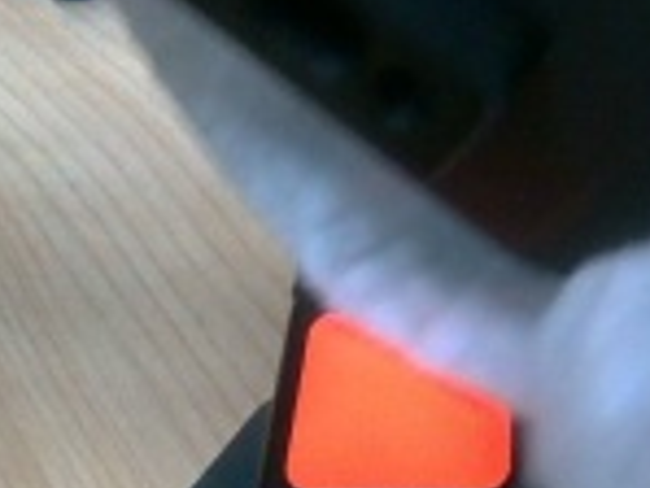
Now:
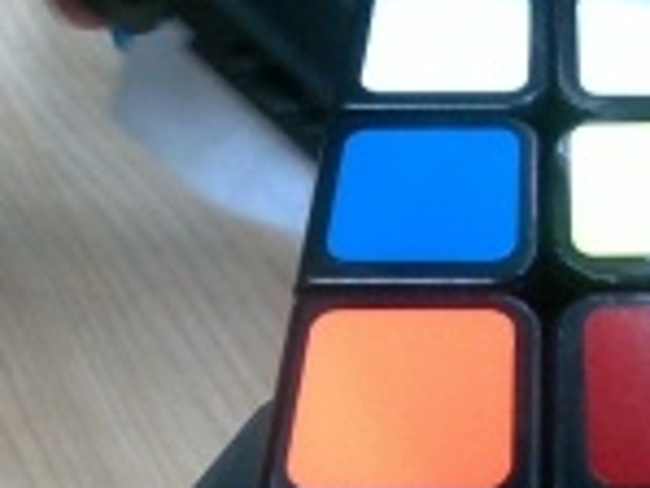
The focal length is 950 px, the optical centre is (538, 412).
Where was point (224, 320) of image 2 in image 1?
[149, 256]
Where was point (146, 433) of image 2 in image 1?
[62, 388]
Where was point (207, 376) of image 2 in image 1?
[130, 320]
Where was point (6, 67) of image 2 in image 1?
out of view
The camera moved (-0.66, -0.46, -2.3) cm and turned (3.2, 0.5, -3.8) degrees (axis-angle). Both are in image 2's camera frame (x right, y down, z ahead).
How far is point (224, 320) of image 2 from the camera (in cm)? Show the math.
In image 1: (149, 256)
Lens distortion: small
Corrected for the turn = (149, 256) rotated by (-3.2, -0.5, 3.8) degrees = (152, 284)
Shift in x = 152 - 224 = -72 px
Pixels from centre = 152 - 538 = -386 px
Depth = (focal length × move right - pixels from centre × move ahead) / shift = (950 × (-0.66) - (-386) × (-2.3)) / (-72) = (-627 - 887.8) / (-72) = -1514.8 / (-72) = 21.0 cm
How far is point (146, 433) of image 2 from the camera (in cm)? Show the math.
In image 1: (62, 388)
Lens distortion: small
Corrected for the turn = (62, 388) rotated by (-3.2, -0.5, 3.8) degrees = (53, 409)
Shift in x = 53 - 146 = -93 px
Pixels from centre = 53 - 538 = -485 px
Depth = (focal length × move right - pixels from centre × move ahead) / shift = (950 × (-0.66) - (-485) × (-2.3)) / (-93) = (-627 - 1115.5) / (-93) = -1742.5 / (-93) = 18.7 cm
